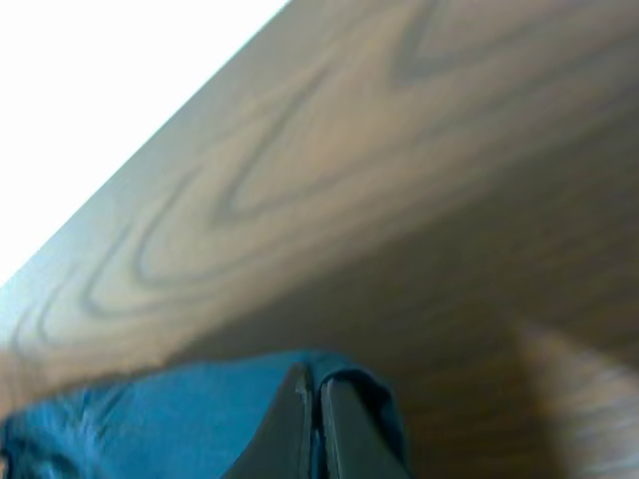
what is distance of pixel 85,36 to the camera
23.2 cm

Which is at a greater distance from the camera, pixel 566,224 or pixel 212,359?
Pixel 212,359

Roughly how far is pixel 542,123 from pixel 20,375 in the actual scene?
53.5 cm

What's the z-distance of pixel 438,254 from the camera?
16.4 cm

